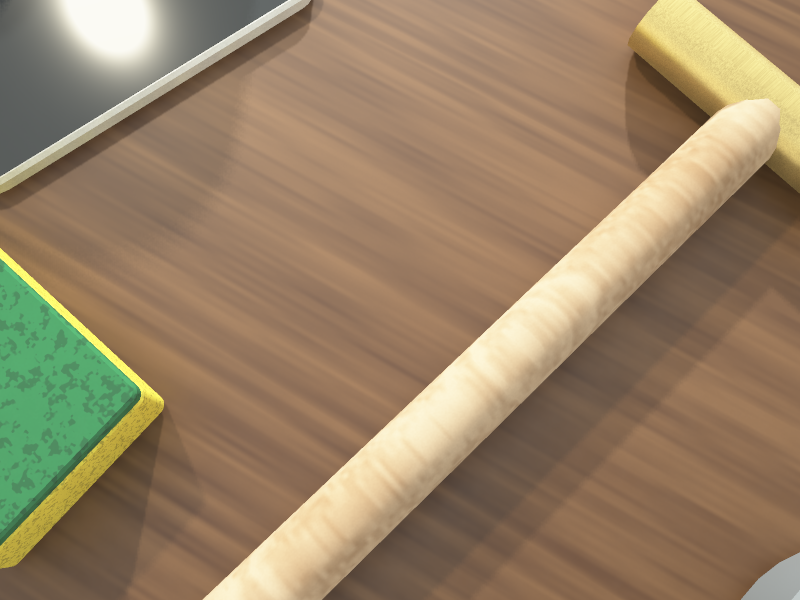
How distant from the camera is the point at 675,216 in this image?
0.835ft

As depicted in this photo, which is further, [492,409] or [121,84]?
[121,84]

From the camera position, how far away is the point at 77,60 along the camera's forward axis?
0.287 meters

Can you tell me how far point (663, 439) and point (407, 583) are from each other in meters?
0.099

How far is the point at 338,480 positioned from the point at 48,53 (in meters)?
0.194

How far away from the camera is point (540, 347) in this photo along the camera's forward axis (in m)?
0.242

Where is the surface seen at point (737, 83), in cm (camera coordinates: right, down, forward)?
(11.9, -7.6, 26.8)

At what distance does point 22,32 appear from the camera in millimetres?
290

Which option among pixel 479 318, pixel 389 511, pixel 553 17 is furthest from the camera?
pixel 553 17

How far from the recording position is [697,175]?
0.846 ft

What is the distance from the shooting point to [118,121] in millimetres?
287

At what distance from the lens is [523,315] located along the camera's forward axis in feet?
0.808

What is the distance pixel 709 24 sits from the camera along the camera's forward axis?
0.272m

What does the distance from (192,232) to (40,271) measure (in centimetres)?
5.5

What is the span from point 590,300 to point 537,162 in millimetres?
66

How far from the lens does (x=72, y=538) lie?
0.249 meters

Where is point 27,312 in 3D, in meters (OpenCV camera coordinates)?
(-0.116, 0.004, 0.237)

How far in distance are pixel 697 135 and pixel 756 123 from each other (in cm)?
1.9

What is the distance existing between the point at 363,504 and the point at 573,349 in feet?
0.278

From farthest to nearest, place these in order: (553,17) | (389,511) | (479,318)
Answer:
(553,17), (479,318), (389,511)

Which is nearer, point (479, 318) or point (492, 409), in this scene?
point (492, 409)

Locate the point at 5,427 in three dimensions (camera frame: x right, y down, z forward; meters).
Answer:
(-0.118, 0.038, 0.228)

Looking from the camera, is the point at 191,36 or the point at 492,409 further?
the point at 191,36
